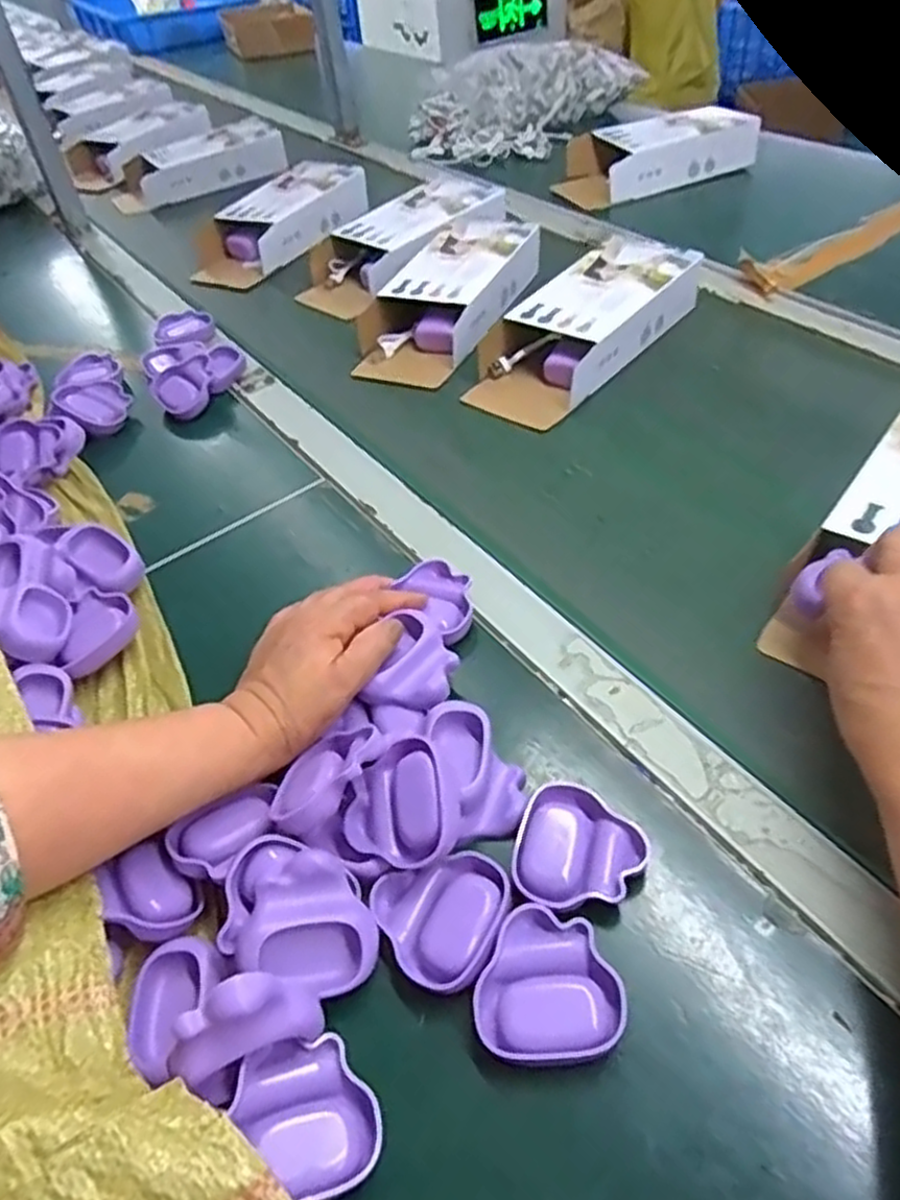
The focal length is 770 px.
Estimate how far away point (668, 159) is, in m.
0.93
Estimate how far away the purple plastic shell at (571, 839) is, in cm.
38.5
